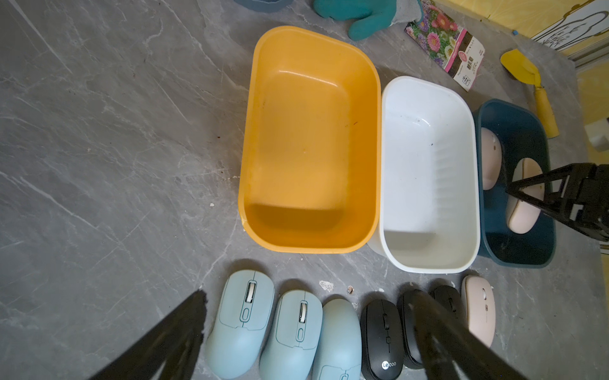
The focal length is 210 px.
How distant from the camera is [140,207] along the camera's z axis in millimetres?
241

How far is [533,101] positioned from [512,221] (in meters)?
0.35

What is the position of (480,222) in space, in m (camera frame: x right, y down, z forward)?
(0.243, 0.050, 0.298)

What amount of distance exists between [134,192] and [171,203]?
0.04m

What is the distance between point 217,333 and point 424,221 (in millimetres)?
324

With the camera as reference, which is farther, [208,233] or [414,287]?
[414,287]

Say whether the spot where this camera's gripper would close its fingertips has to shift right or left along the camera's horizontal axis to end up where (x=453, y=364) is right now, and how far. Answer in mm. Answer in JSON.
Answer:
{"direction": "right", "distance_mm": 52}

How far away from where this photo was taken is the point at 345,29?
35.4 centimetres

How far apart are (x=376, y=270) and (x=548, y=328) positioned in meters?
0.39

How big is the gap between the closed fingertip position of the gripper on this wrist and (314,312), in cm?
18.8

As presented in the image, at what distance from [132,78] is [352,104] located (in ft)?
0.94

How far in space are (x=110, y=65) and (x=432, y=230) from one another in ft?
1.61

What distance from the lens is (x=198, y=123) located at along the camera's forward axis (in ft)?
0.89

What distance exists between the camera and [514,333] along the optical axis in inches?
14.79

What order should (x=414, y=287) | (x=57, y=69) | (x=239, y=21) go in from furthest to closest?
(x=414, y=287), (x=239, y=21), (x=57, y=69)

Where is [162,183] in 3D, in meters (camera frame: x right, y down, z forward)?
(-0.169, -0.001, 0.250)

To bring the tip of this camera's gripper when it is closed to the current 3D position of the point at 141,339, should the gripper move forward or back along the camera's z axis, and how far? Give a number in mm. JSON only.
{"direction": "back", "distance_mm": 28}

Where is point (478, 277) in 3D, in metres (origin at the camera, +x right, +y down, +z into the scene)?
(0.273, 0.139, 0.338)

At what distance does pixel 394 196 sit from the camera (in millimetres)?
338

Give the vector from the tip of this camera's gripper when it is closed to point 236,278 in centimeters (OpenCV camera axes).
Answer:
(-8.0, 5.0, 14.7)

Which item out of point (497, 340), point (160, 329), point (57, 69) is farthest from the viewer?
point (497, 340)

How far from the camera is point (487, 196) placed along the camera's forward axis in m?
0.39

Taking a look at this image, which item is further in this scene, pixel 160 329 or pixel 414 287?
pixel 414 287

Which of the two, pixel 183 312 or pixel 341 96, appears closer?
pixel 183 312

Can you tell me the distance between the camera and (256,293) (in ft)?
0.79

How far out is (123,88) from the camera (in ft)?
0.82

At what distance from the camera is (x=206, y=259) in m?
0.25
